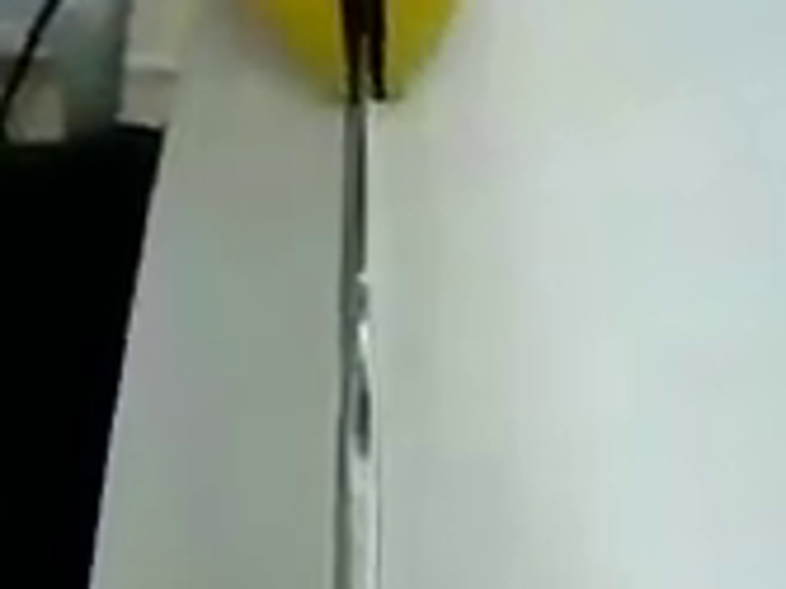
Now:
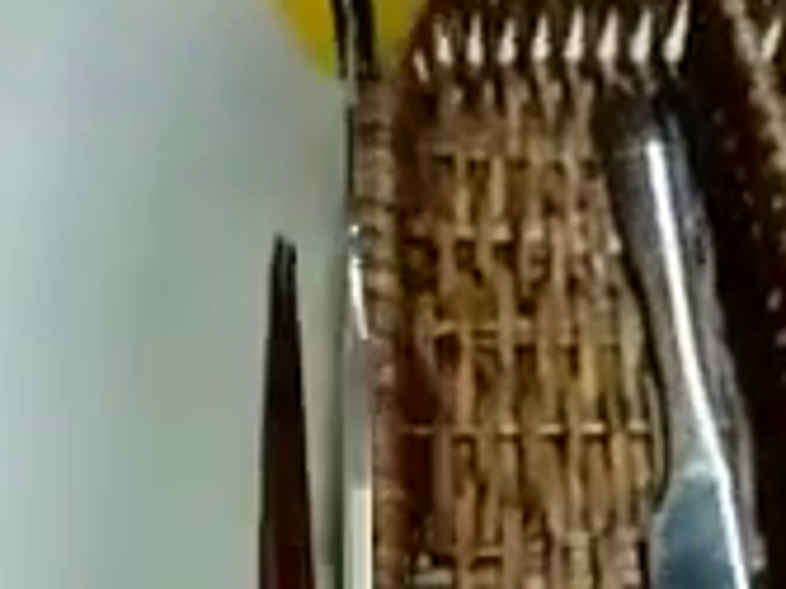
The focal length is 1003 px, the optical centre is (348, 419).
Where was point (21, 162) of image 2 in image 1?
out of view
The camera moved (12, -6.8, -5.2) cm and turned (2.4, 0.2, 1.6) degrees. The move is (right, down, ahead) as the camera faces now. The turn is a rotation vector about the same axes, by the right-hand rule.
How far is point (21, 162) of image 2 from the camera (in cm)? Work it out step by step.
In image 1: out of view, so can't triangulate
Estimated depth: about 27.7 cm
